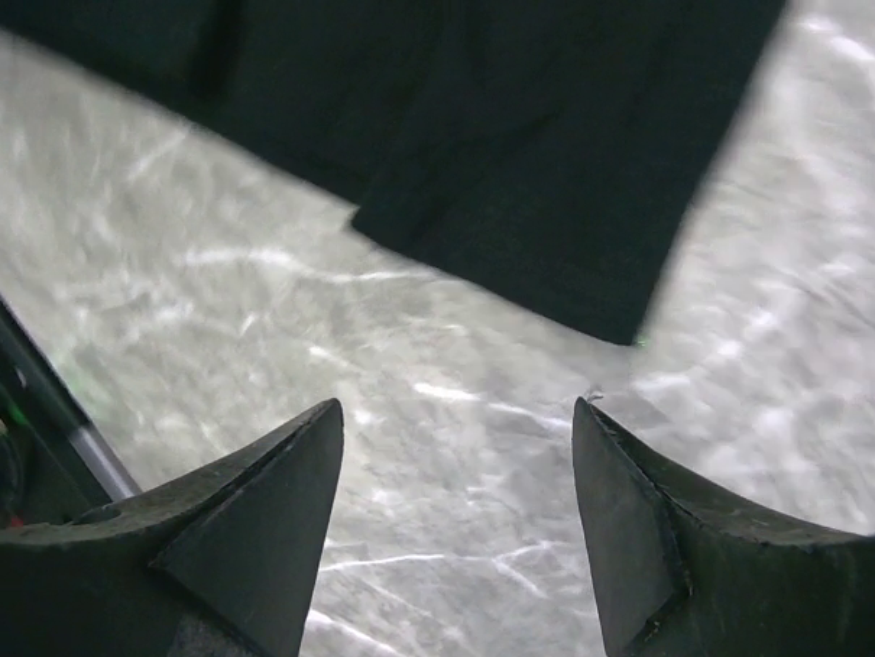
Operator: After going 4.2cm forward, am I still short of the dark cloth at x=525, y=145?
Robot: yep
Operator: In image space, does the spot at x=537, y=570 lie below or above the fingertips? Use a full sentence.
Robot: The spot at x=537, y=570 appears below the fingertips in the shot.
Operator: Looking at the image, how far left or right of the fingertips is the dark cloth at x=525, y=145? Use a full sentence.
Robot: For the fingers to line up with the dark cloth at x=525, y=145, the hand should shift 2.1cm right.
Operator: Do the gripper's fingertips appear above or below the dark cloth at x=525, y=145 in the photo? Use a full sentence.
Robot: The gripper's fingertips appear below the dark cloth at x=525, y=145 in the photo.
